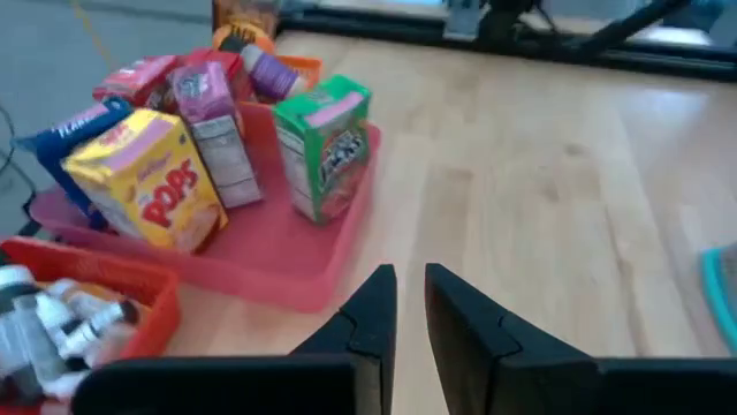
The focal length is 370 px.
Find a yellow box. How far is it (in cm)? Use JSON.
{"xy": [147, 183], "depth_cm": 26.6}
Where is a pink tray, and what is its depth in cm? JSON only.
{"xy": [288, 264], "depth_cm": 33.9}
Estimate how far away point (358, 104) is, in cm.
30.0
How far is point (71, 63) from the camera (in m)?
2.18
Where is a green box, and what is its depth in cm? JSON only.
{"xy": [325, 145], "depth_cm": 29.8}
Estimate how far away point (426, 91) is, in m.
0.53
